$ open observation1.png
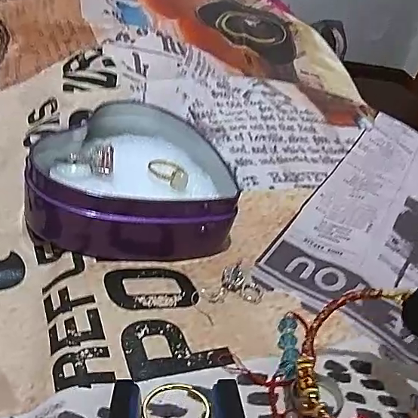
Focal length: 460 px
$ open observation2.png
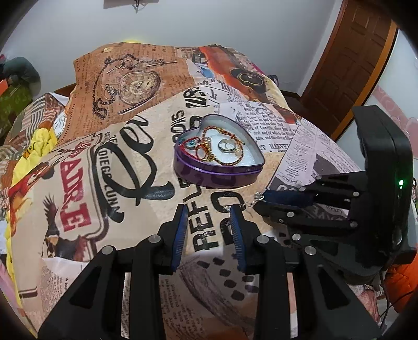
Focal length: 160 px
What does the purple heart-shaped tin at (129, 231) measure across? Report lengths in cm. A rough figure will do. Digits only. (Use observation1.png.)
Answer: 10
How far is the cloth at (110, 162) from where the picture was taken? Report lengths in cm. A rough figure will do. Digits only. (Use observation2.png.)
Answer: 17
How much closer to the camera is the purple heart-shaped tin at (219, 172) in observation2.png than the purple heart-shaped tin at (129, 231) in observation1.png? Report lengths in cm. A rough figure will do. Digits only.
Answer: 4
